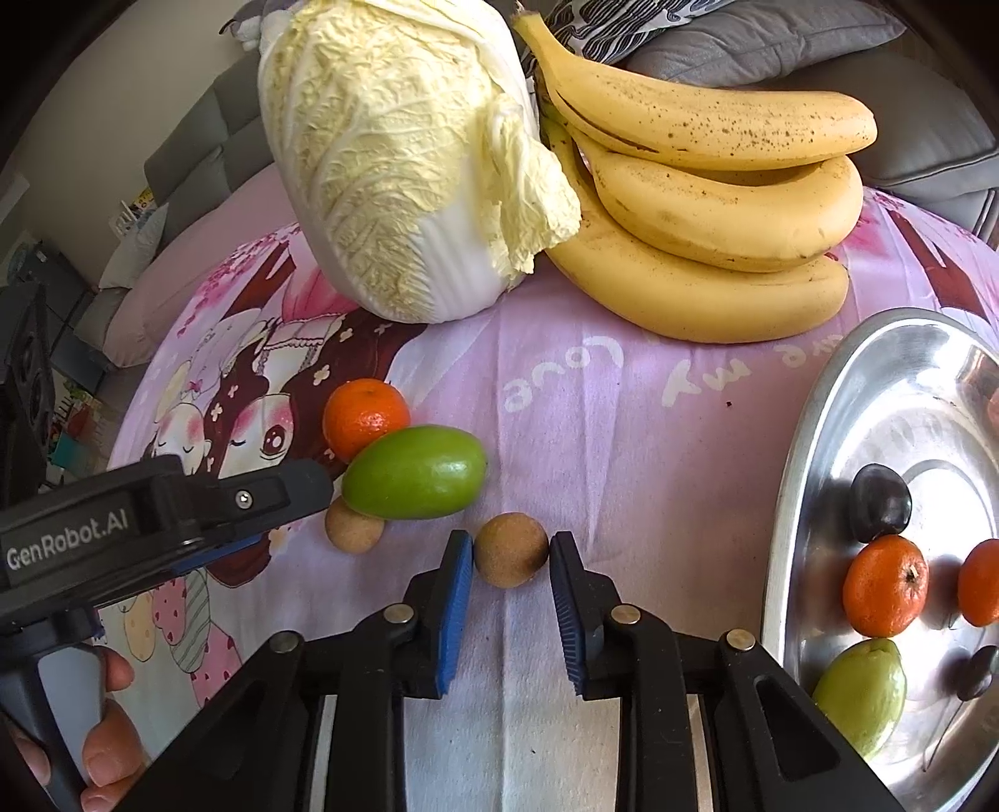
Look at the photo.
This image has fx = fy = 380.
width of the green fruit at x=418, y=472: 1.3in
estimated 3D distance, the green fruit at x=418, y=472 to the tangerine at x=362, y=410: 1.7in
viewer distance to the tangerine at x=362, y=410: 6.1in
